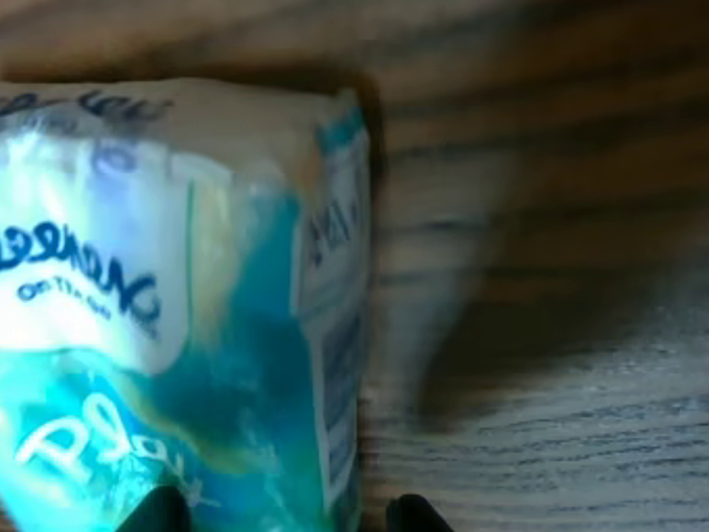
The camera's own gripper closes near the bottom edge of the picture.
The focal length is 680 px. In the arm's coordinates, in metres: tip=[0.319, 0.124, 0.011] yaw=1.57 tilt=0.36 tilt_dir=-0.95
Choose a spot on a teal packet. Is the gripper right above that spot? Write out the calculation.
Teal packet: at (107, 232)
Going straight down, the gripper lands at: (305, 527)
Error right in the picture ≈ -0.020 m
Error up in the picture ≈ 0.047 m
Picture right, in the arm's axes = (cos(yaw), sin(yaw)) = (cos(1.57), sin(1.57)) = (0.001, 1.000)
Picture up, in the arm's axes = (-sin(yaw), cos(yaw)) = (-1.000, 0.001)
Move = error right * picture right + error up * picture up = -0.020 * (0.001, 1.000) + 0.047 * (-1.000, 0.001) = (-0.047, -0.020) m
Goal = tip + move = (0.319, 0.124) + (-0.047, -0.020) = (0.272, 0.104) m
Length of the move = sqrt((-0.047)^2 + (-0.020)^2) = 0.051 m
Lined up (within 0.02 m)? 0.051 >= 0.02, so no
